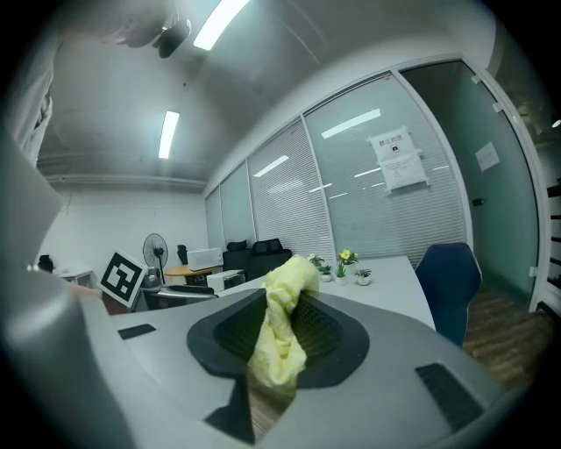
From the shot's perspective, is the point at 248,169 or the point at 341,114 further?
the point at 248,169

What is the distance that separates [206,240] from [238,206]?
200.1 centimetres

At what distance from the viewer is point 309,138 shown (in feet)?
4.226

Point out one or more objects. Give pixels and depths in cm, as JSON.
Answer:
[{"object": "cloth", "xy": [280, 321], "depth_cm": 9.2}]

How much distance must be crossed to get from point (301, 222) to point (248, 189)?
1.132 metres

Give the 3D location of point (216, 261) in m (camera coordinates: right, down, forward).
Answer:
(-0.922, 0.576, 1.802)

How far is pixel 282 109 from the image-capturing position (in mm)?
1555

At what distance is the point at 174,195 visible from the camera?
309.5 centimetres

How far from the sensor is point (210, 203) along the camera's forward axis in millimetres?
3350

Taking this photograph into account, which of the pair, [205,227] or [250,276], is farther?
[205,227]

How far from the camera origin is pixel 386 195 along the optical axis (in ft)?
2.838

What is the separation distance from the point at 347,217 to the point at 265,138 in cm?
159.0

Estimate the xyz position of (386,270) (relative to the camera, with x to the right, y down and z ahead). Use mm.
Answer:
(659, 293, 652)

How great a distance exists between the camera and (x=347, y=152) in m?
1.046

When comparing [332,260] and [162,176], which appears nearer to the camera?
[332,260]

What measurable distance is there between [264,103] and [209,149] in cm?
162.3

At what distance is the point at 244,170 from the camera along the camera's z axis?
219.3cm

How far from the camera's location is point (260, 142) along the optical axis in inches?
71.83
